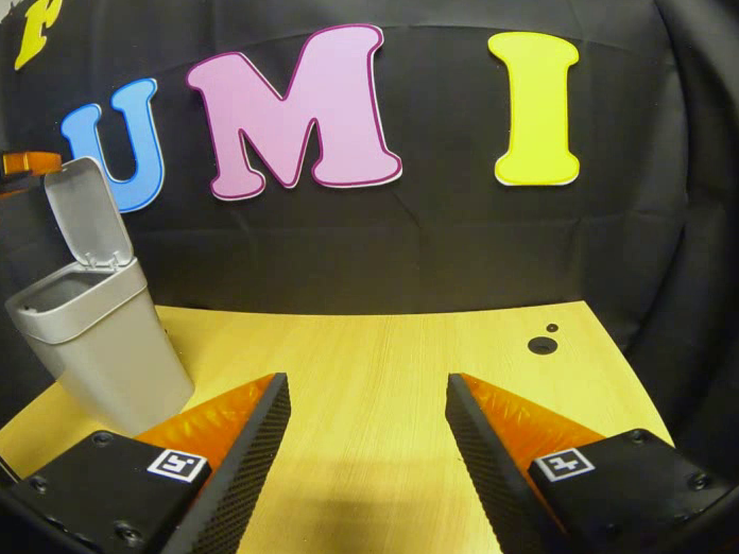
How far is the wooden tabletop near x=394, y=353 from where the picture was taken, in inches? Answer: 24.2 in
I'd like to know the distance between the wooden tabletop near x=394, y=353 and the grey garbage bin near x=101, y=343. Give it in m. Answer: 0.489 m
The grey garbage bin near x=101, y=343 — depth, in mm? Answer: 360 mm
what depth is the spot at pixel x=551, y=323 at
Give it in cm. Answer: 62.5 cm
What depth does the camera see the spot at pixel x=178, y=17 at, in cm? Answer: 39.3 cm
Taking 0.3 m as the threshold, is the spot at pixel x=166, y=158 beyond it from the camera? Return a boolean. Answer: true
